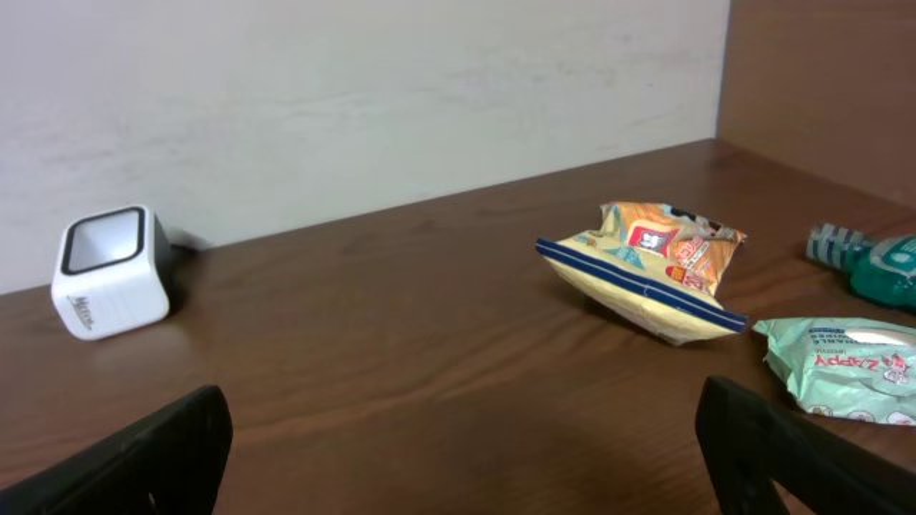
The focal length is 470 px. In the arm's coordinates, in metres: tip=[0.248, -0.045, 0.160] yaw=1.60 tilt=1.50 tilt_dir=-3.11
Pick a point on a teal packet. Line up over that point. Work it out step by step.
Teal packet: at (840, 359)
Spot straight below the gripper: below the image
Error right in the image ≈ 0.205 m
Error up in the image ≈ 0.139 m
Image right, in the arm's axes = (cos(yaw), sin(yaw)) = (cos(1.60), sin(1.60)) = (-0.029, 1.000)
Image up, in the arm's axes = (-sin(yaw), cos(yaw)) = (-1.000, -0.029)
Move = error right × image right + error up × image up = 0.205 × (-0.029, 1.000) + 0.139 × (-1.000, -0.029) = (-0.145, 0.201) m
Goal = tip + move = (0.248, -0.045) + (-0.145, 0.201) = (0.103, 0.156) m
Length of the move = √((-0.145)² + 0.201²) = 0.248 m
Lined up before moving (within 0.02 m)? 0.248 ≥ 0.02, so no
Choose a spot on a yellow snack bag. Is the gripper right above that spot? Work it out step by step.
Yellow snack bag: at (647, 265)
Spot straight below the gripper: below the image
Error right in the image ≈ 0.125 m
Error up in the image ≈ 0.225 m
Image right, in the arm's axes = (cos(yaw), sin(yaw)) = (cos(1.60), sin(1.60)) = (-0.029, 1.000)
Image up, in the arm's axes = (-sin(yaw), cos(yaw)) = (-1.000, -0.029)
Move = error right × image right + error up × image up = 0.125 × (-0.029, 1.000) + 0.225 × (-1.000, -0.029) = (-0.229, 0.118) m
Goal = tip + move = (0.248, -0.045) + (-0.229, 0.118) = (0.019, 0.073) m
Length of the move = √((-0.229)² + 0.118²) = 0.258 m
Lined up (within 0.02 m)? 0.258 ≥ 0.02, so no
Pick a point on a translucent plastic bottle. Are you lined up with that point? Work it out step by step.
Translucent plastic bottle: at (879, 263)
Spot straight below the gripper: below the image
Error right in the image ≈ 0.297 m
Error up in the image ≈ 0.231 m
Image right, in the arm's axes = (cos(yaw), sin(yaw)) = (cos(1.60), sin(1.60)) = (-0.029, 1.000)
Image up, in the arm's axes = (-sin(yaw), cos(yaw)) = (-1.000, -0.029)
Move = error right × image right + error up × image up = 0.297 × (-0.029, 1.000) + 0.231 × (-1.000, -0.029) = (-0.240, 0.290) m
Goal = tip + move = (0.248, -0.045) + (-0.240, 0.290) = (0.008, 0.245) m
Length of the move = √((-0.240)² + 0.290²) = 0.376 m
Lined up (within 0.02 m)? 0.376 ≥ 0.02, so no
